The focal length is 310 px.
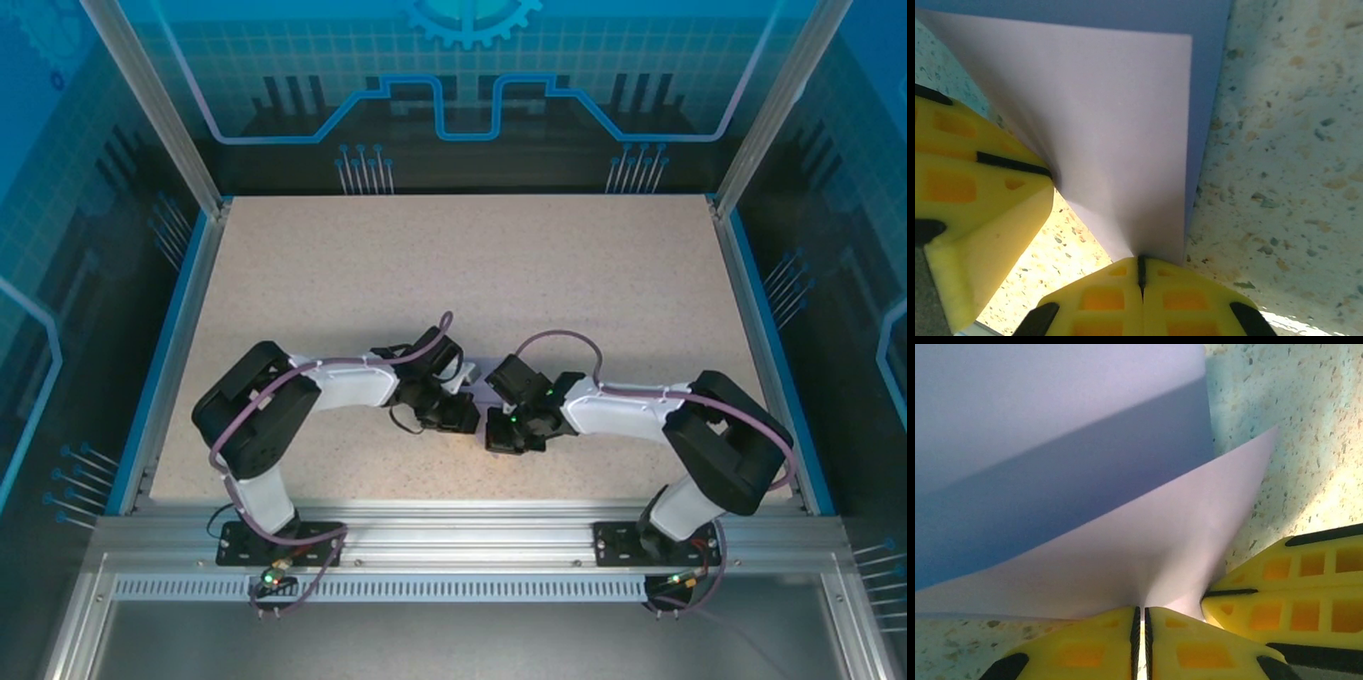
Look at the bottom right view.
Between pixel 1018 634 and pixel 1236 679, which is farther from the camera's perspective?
pixel 1018 634

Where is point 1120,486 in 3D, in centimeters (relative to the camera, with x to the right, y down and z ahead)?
(-0.5, -0.7, 8.2)

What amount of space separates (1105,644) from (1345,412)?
0.155 meters

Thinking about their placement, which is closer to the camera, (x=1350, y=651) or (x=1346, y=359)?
(x=1350, y=651)

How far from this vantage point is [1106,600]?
0.280 ft

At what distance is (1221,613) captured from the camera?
0.109m

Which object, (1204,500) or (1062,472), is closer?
(1062,472)

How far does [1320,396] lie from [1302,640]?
10.2cm

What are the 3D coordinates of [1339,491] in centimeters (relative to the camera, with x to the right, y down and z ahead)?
(11.2, -1.2, 17.2)

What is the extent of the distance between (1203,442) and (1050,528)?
0.176 ft

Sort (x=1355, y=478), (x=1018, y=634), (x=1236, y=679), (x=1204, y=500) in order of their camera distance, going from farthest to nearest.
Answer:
(x=1355, y=478) → (x=1204, y=500) → (x=1018, y=634) → (x=1236, y=679)

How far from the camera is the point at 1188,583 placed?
0.106 metres

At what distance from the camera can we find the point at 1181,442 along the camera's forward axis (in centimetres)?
9.1

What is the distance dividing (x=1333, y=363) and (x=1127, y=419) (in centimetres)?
10.7

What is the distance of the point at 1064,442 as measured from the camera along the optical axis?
70 mm

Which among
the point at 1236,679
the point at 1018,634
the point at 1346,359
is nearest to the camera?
the point at 1236,679

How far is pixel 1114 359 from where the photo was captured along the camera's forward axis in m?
0.071

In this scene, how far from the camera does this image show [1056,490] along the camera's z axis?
72 mm

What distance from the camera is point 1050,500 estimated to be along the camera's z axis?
71 mm

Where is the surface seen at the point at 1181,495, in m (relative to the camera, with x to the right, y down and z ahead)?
(0.013, -0.005, 0.093)

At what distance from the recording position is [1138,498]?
3.24 inches

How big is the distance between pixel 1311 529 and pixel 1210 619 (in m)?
0.087
